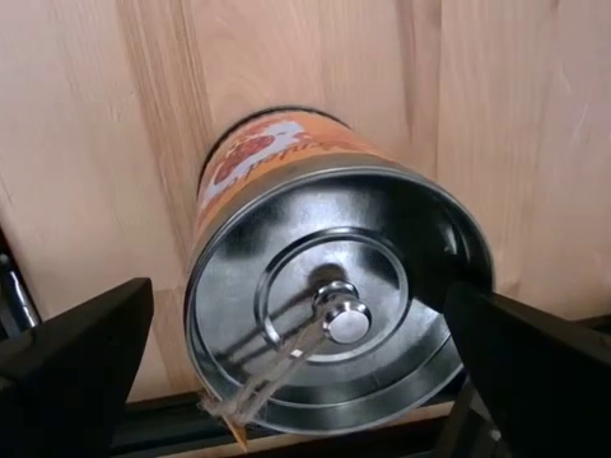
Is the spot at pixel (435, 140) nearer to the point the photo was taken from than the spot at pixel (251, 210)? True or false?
False.
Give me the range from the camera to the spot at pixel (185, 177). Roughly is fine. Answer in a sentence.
The range from the camera to the spot at pixel (185, 177) is 7 in.
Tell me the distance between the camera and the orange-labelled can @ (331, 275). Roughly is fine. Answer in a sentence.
The camera is separated from the orange-labelled can @ (331, 275) by 4 in.
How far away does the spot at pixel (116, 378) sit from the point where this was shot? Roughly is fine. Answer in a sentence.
The distance from the camera to the spot at pixel (116, 378) is 3 in.
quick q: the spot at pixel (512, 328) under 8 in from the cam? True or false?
True.
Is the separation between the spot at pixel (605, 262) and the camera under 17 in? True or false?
True.
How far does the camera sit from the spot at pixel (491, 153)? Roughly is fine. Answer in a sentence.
Measured from the camera, the spot at pixel (491, 153) is 8 in away.
